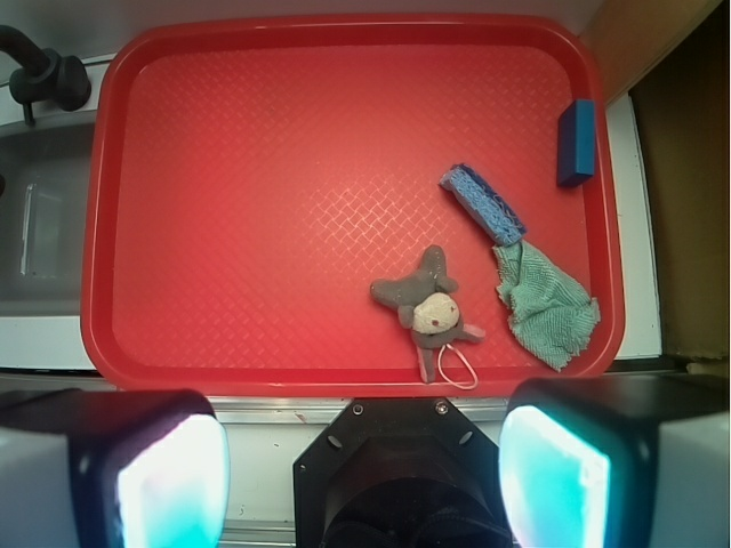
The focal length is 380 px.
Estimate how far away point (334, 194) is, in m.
0.311
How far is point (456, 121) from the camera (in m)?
0.313
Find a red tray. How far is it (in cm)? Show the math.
Location: (287, 171)
Edge pixels: (88, 206), (613, 206)
Apparent span = 613 - 88 = 525 px
True span ≈ 42.8 cm
Distance = focal length × true span / apparent span = 380 × 42.8 / 525 = 31.0 cm
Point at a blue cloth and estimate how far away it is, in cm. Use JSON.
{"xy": [547, 304], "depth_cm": 27.6}
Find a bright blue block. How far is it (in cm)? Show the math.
Location: (577, 142)
Edge pixels: (576, 101), (576, 186)
Apparent span = 186 - 101 = 85 px
True span ≈ 6.8 cm
Distance = focal length × true span / apparent span = 380 × 6.8 / 85 = 30.4 cm
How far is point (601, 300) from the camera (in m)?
0.282
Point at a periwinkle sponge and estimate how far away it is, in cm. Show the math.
Location: (483, 204)
Edge pixels: (450, 170), (519, 241)
Apparent span = √((519 - 450)² + (241 - 170)²) = 99 px
True span ≈ 7.5 cm
Distance = focal length × true span / apparent span = 380 × 7.5 / 99 = 28.8 cm
